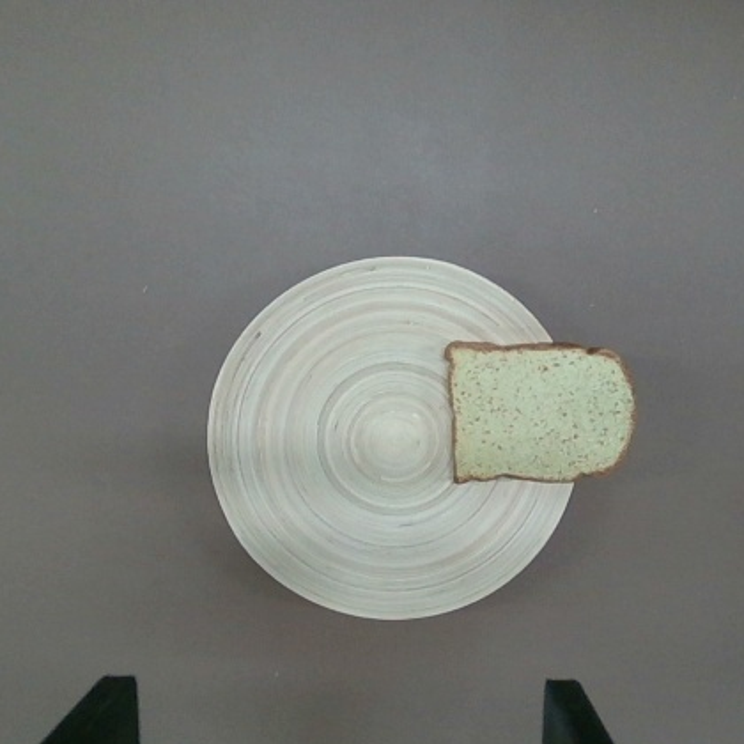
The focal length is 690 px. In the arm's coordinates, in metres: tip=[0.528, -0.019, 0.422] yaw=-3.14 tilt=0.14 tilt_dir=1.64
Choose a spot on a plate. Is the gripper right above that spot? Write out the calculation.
Plate: at (349, 468)
Where the gripper would land: (370, 396)
Offset right in the image ≈ -0.018 m
Offset up in the image ≈ -0.061 m
Image right, in the arm's axes = (cos(yaw), sin(yaw)) = (cos(-3.14), sin(-3.14)) = (-1.000, -0.002)
Image up, in the arm's axes = (-sin(yaw), cos(yaw)) = (0.002, -1.000)
Move = offset right × image right + offset up × image up = -0.018 × (-1.000, -0.002) + (-0.061) × (0.002, -1.000) = (0.018, 0.061) m
New position = tip + move = (0.528, -0.019) + (0.018, 0.061) = (0.546, 0.042) m
Distance to move = √(0.018² + 0.061²) = 0.064 m
Lined up (within 0.02 m)? 0.064 ≥ 0.02, so no
